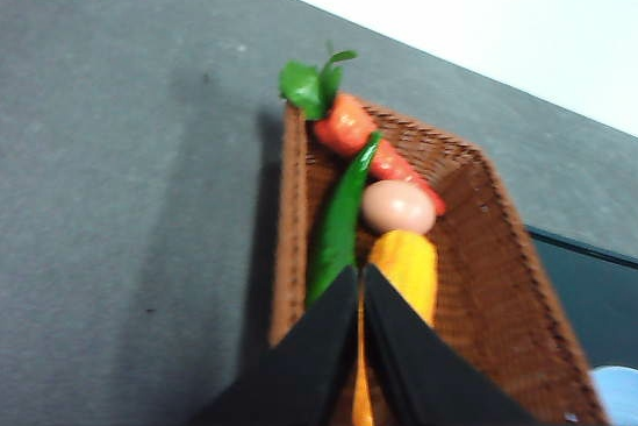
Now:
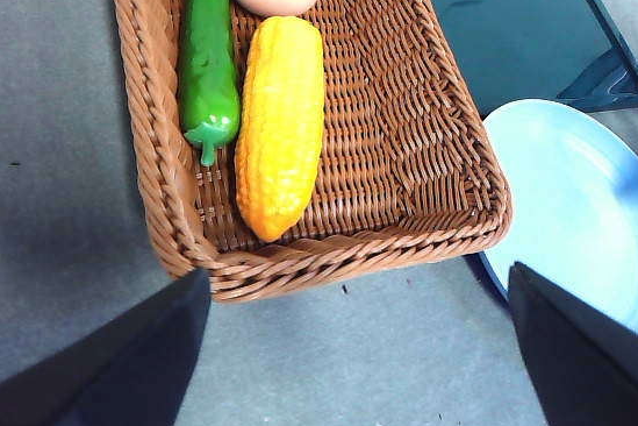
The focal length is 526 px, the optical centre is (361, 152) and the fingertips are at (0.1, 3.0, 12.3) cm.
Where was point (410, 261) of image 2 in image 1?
out of view
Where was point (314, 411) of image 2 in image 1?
out of view
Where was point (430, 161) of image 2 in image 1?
[532, 402]
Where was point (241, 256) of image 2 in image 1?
out of view
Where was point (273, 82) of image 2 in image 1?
[393, 279]
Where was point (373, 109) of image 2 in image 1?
[473, 341]
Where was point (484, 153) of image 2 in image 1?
[592, 399]
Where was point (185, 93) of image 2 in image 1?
[312, 276]
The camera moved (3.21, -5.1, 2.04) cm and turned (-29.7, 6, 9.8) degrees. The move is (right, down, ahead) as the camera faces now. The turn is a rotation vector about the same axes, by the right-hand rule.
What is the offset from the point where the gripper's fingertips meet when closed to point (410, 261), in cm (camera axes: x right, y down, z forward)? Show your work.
In image 1: out of view, so can't triangulate
Estimated depth ≈ 26.0 cm
Right of the camera = (x - centre x) · depth / focal length = (410 - 361) · 26.0 / 526 = 2.4 cm
Down from the camera = (y - centre y) · depth / focal length = (261 - 152) · 26.0 / 526 = 5.4 cm
Offset = (right, down, depth) - fingertips = (2.4, 5.4, 26.0) - (0.1, 3.0, 12.3) = (2.3, 2.4, 13.7) cm
If I closed now, would that point be between the fingertips? no
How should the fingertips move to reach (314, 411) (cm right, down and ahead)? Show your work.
In image 1: out of view, so can't triangulate
Estimated depth ≈ 27.2 cm
Right of the camera = (x - centre x) · depth / focal length = (314 - 361) · 27.2 / 526 = -2.4 cm
Down from the camera = (y - centre y) · depth / focal length = (411 - 152) · 27.2 / 526 = 13.4 cm
Offset = (right, down, depth) - fingertips = (-2.4, 13.4, 27.2) - (0.1, 3.0, 12.3) = (-2.5, 10.4, 14.9) cm
If I closed now, would that point be between the fingertips? no
